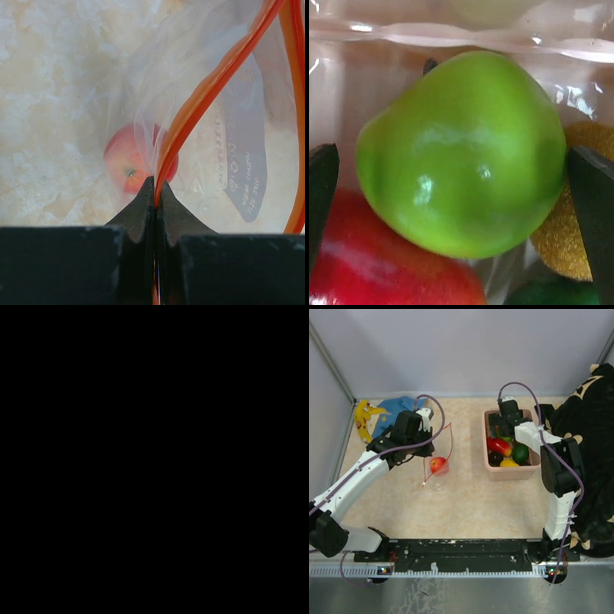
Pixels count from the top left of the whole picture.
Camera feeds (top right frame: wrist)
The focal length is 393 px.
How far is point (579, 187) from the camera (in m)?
0.133
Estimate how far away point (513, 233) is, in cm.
13.0
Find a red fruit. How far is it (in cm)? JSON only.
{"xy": [393, 287], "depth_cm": 14.5}
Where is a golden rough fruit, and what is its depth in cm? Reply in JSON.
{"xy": [564, 242], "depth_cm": 16.0}
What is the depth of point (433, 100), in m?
0.132
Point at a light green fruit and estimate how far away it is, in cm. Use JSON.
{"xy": [462, 152], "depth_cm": 12.4}
